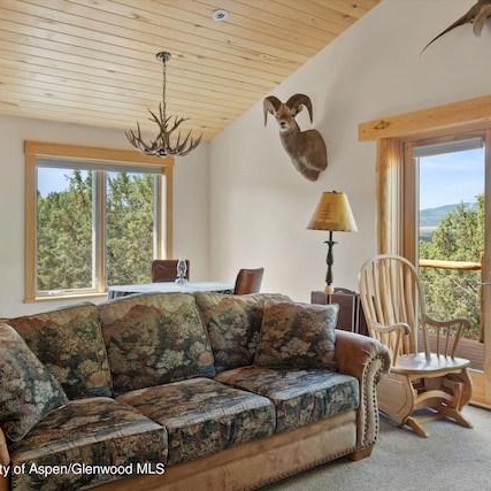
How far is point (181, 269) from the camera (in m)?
4.875
